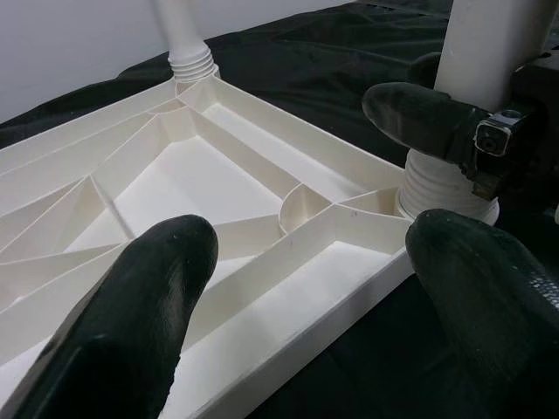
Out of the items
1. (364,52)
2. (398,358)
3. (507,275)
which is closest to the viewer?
(507,275)

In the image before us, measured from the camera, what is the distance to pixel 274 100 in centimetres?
37.6

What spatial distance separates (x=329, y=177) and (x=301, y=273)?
0.293 ft

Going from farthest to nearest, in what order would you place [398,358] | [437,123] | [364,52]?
[364,52] > [398,358] > [437,123]

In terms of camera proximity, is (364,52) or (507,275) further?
(364,52)

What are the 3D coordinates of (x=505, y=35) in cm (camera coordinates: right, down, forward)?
(8.5, -6.5, 13.4)

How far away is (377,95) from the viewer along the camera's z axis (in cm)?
16.9

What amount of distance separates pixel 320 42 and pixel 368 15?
12.6 centimetres

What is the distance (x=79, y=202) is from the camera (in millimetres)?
276

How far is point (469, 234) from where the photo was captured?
0.250 ft

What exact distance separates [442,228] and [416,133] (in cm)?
8.1

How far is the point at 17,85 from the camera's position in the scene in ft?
1.521

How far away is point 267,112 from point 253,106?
21mm

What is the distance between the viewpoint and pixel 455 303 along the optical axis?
0.076 meters

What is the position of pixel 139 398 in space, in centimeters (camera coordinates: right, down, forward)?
(-2.5, 3.3, 6.1)

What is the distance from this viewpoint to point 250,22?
58.0cm

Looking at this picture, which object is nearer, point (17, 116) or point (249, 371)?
point (249, 371)

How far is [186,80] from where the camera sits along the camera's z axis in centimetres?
38.0

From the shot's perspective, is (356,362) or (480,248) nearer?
(480,248)

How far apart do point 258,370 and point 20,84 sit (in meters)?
0.511

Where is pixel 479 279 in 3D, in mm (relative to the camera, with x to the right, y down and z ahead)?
(39, 14, 69)

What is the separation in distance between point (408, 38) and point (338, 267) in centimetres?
38.0

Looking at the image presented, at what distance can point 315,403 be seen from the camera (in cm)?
16.8
